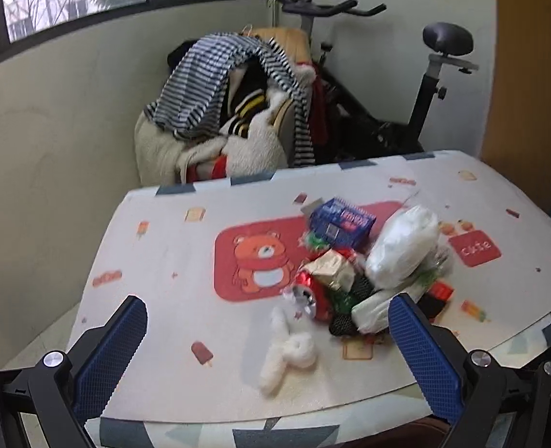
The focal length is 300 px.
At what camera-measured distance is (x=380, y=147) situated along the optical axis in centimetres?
104.9

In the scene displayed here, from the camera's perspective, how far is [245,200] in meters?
0.627

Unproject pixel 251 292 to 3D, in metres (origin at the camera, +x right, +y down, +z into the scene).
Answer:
(-0.035, 0.102, 0.436)

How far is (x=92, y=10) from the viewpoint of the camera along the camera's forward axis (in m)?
0.805

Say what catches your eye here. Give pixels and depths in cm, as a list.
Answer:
- exercise bike (427,93): 95.1 cm
- gold wrapper (332,269): 37.7 cm
- table (170,257): 50.5 cm
- crushed red can (308,298): 37.7 cm
- white plastic bag (405,247): 31.3 cm
- blue box (342,222): 45.4 cm

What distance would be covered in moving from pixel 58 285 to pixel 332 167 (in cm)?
111.9

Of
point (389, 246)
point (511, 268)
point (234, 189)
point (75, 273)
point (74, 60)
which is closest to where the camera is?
point (389, 246)

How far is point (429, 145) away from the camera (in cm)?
129.3

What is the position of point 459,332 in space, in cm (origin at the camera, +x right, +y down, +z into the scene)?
(25.2, 15.0, 33.1)

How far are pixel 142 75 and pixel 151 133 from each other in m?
0.284

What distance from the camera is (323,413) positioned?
286 millimetres

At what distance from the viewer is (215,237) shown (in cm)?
53.9

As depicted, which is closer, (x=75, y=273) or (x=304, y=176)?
(x=304, y=176)

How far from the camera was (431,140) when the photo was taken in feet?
4.174

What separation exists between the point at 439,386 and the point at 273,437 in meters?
0.278

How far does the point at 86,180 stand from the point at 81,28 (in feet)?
1.886

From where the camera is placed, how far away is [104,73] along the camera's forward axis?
84.5 cm

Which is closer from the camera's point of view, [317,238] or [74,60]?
[317,238]
